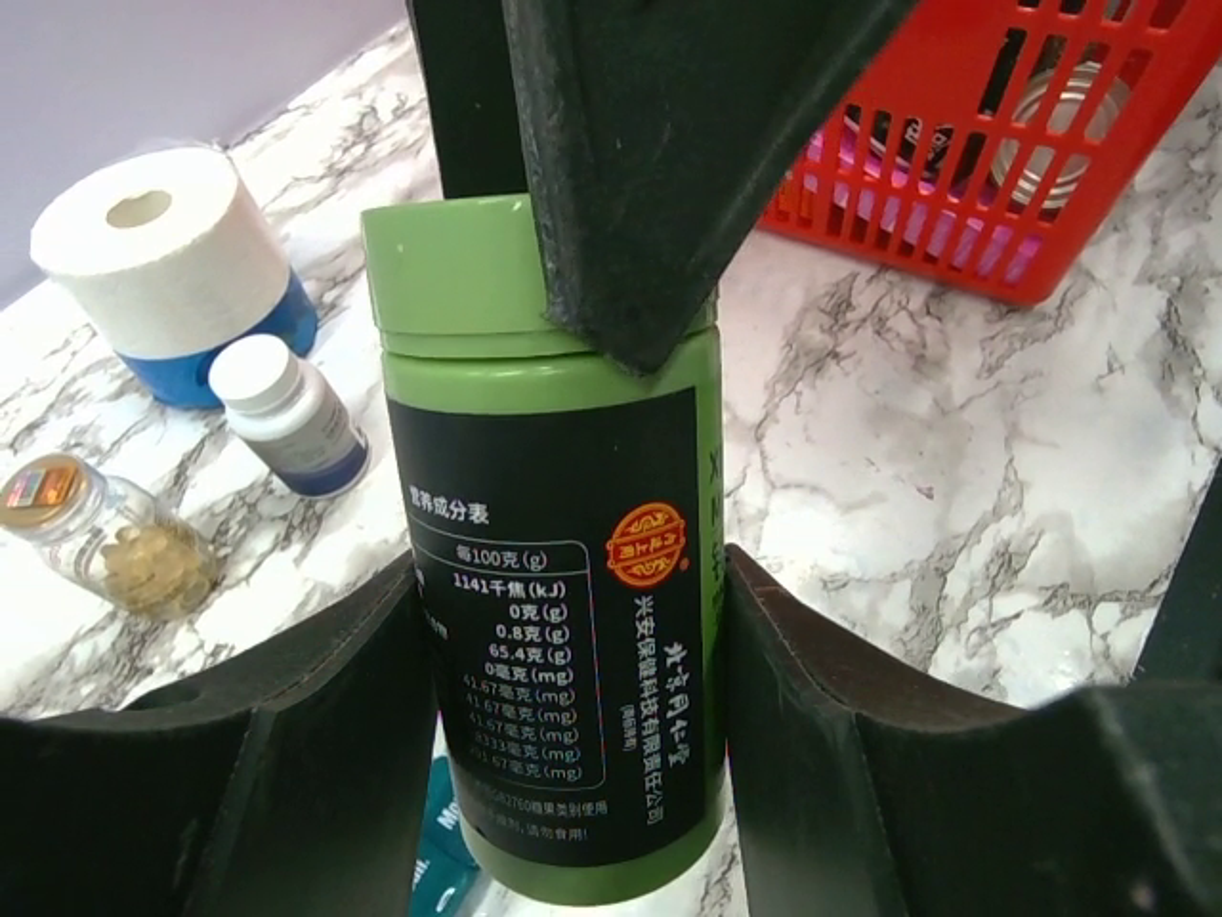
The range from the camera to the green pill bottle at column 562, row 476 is 9.2 centimeters.
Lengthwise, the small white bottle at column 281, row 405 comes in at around 9.4 centimeters.
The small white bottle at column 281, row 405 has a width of 4.7 centimeters.
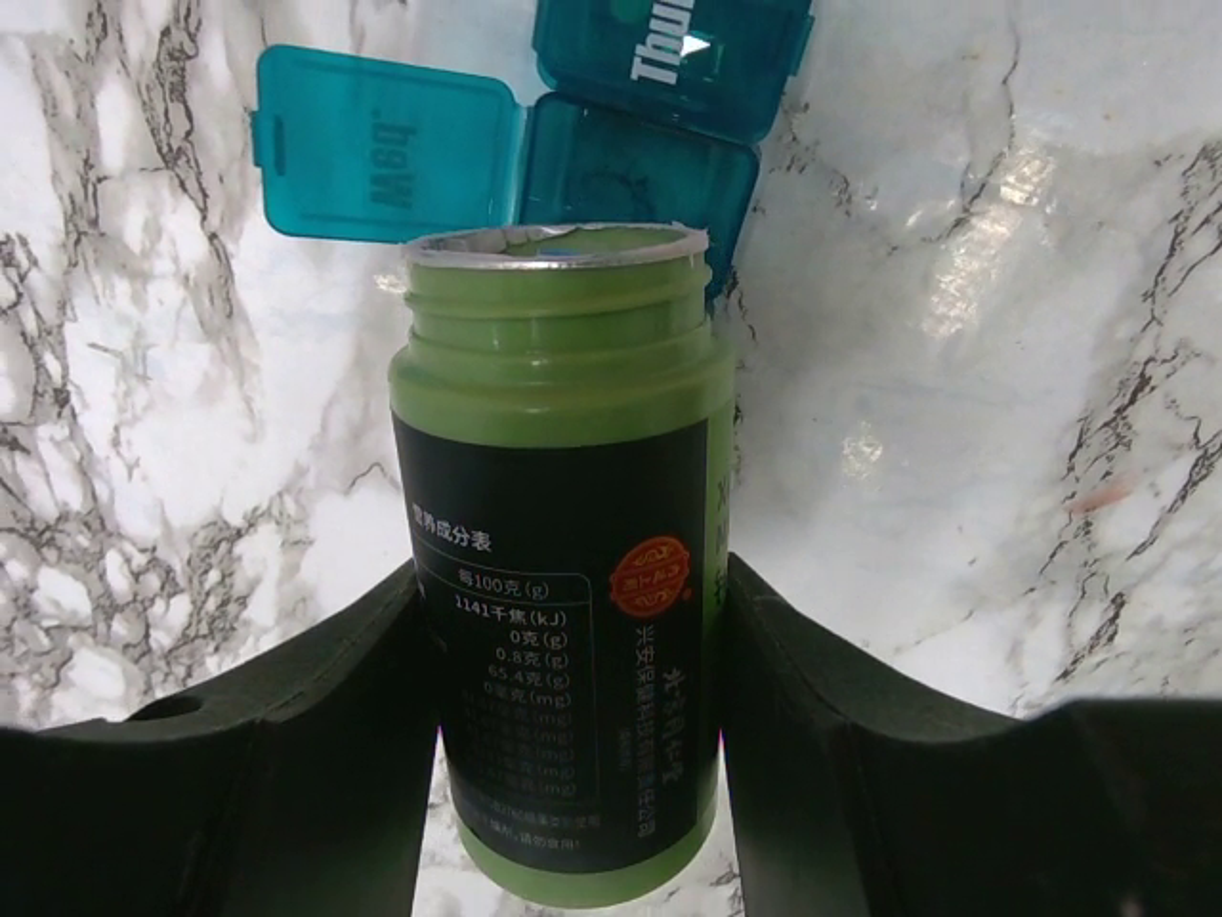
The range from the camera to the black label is 9.7 centimeters.
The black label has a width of 3.8 centimeters.
